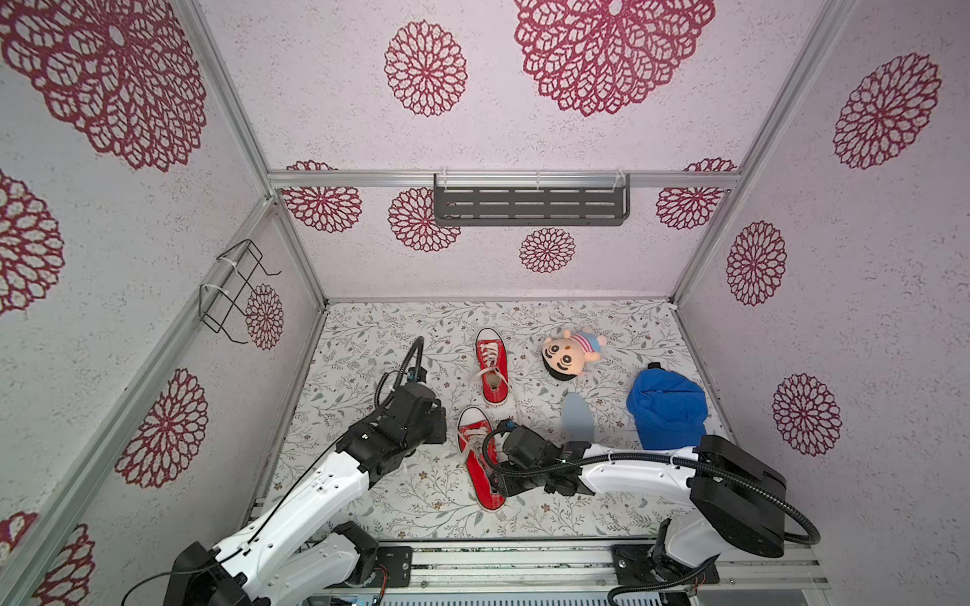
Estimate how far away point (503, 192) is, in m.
0.966
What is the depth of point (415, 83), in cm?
79.9
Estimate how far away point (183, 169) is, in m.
0.703
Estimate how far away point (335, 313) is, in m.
1.212
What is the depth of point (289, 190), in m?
0.979
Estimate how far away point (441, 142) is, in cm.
89.0
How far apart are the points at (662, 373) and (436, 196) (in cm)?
75.5
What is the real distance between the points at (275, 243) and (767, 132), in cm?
124.4
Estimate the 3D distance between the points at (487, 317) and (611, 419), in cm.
47.5
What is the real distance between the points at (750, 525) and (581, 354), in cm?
60.8
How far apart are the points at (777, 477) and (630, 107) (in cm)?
78.0
